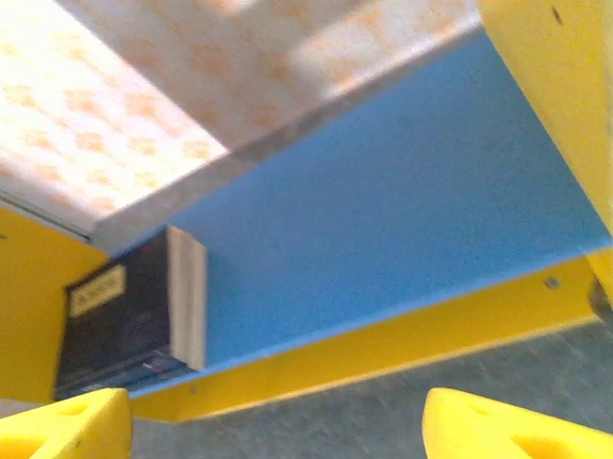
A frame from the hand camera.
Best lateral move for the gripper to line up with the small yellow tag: left.
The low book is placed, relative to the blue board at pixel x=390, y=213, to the left in this shot.
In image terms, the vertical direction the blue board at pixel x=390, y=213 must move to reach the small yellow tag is down.
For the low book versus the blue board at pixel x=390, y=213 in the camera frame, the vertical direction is down.
